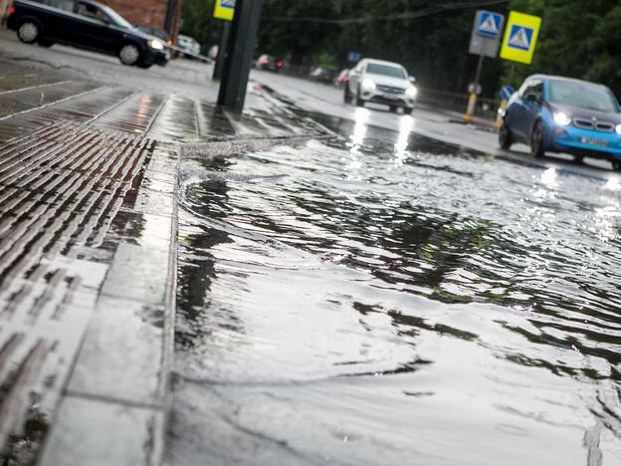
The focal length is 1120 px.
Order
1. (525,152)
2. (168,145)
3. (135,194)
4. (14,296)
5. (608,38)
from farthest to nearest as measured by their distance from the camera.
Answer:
(608,38) → (525,152) → (168,145) → (135,194) → (14,296)

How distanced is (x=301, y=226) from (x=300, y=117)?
1295cm

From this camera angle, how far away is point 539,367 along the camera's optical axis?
4269 millimetres

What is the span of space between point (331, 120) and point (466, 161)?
608 cm

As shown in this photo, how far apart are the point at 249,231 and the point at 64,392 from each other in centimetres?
364

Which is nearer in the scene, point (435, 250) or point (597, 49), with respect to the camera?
point (435, 250)

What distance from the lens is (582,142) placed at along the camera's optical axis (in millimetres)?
20026

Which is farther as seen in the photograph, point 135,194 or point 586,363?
point 135,194

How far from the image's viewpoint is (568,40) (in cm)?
5355

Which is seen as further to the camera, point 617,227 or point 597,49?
point 597,49

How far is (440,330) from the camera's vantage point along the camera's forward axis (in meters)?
4.64

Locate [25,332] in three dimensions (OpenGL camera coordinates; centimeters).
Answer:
(-80, -28, -314)

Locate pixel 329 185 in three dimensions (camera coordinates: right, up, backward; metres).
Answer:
(0.16, 0.40, -9.48)

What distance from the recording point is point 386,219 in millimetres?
7810

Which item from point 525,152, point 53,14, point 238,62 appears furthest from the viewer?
point 53,14

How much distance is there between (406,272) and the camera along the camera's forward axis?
19.1 ft

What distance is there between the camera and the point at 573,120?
66.1 ft

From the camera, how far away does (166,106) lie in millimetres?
14685

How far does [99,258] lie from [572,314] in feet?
7.95

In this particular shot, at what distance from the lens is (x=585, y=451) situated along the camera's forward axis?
336 centimetres

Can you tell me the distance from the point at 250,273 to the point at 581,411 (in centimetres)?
185

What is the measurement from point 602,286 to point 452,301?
1.52 meters

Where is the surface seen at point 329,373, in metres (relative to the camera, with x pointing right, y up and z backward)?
(0.07, -0.47, -3.76)
